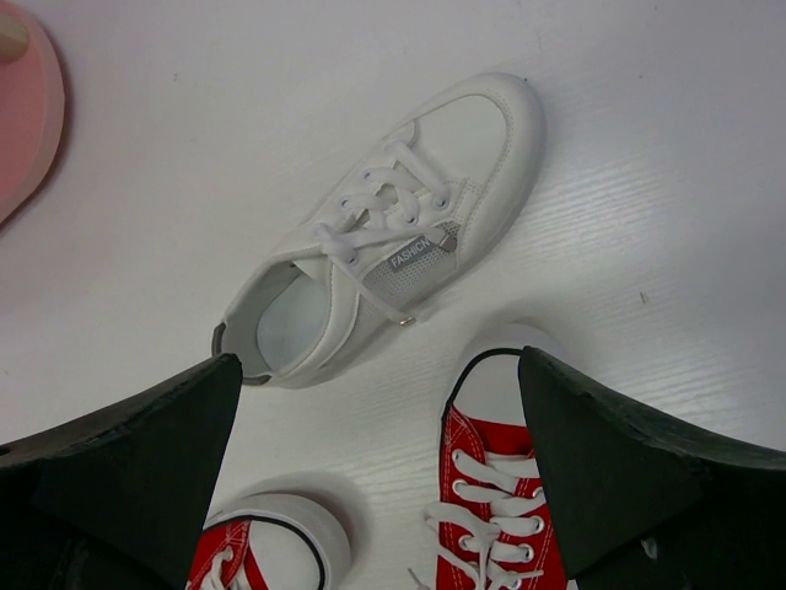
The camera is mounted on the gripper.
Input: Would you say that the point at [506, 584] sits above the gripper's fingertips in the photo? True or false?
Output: False
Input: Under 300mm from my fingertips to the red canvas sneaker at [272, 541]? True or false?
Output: True
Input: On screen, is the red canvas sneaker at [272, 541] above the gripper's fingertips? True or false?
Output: False
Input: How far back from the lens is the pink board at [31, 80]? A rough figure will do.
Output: 371mm
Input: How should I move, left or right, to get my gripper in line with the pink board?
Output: Left
